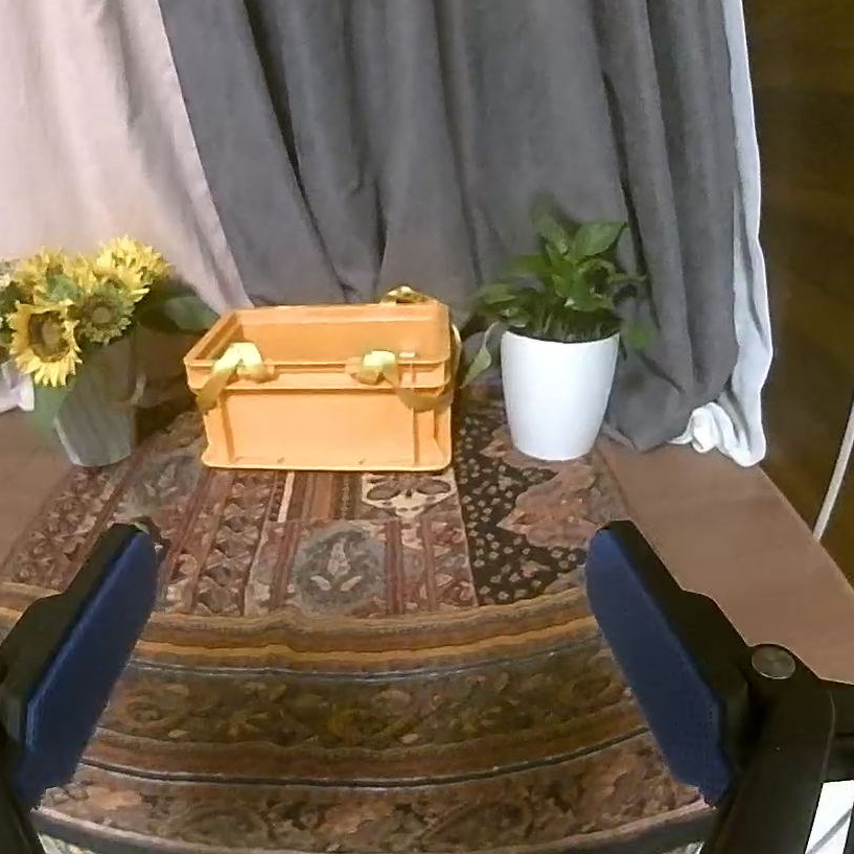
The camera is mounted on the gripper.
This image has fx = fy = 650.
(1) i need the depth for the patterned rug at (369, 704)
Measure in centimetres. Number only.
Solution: 43.2
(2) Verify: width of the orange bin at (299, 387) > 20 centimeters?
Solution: yes
